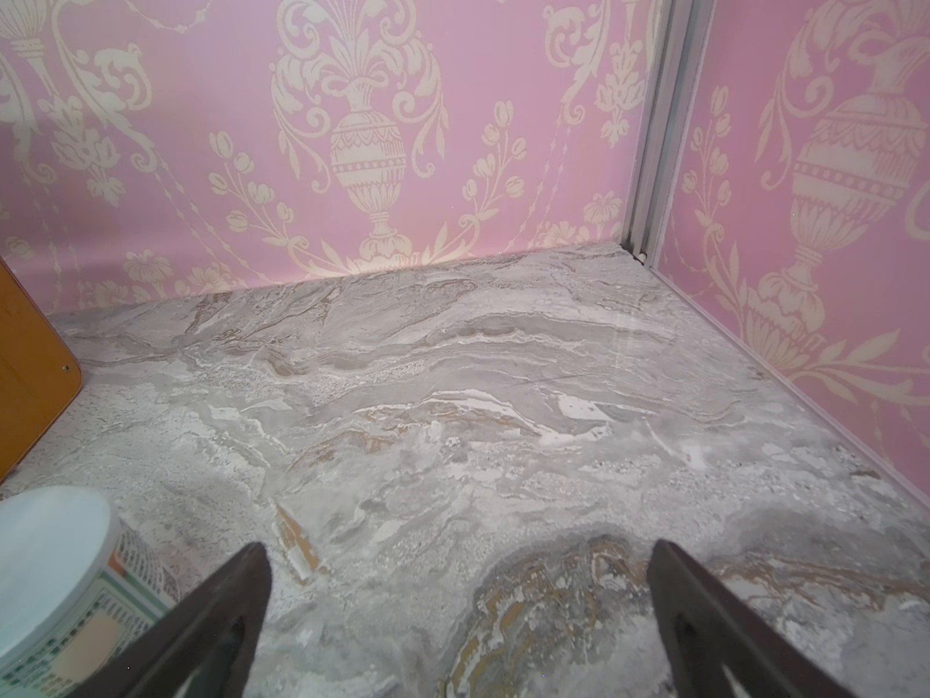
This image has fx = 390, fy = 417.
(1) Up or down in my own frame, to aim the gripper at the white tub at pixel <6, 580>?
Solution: down
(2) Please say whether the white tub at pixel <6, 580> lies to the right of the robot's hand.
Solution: no
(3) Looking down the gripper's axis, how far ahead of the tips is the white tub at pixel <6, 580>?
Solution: 0.020 m
